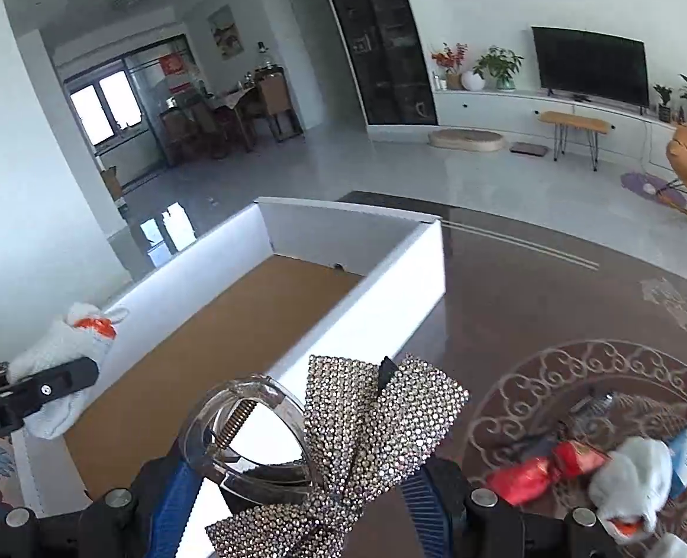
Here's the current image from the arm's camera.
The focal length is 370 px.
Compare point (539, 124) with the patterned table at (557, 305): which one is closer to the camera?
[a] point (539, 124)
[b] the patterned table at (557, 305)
[b]
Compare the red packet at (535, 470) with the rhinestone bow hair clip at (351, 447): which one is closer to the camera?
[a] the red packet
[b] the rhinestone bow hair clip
[b]
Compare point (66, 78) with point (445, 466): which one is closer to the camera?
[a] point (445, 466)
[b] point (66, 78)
[a]
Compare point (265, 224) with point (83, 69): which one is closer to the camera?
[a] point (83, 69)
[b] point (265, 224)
[b]
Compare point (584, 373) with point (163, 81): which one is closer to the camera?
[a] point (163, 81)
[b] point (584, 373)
[b]
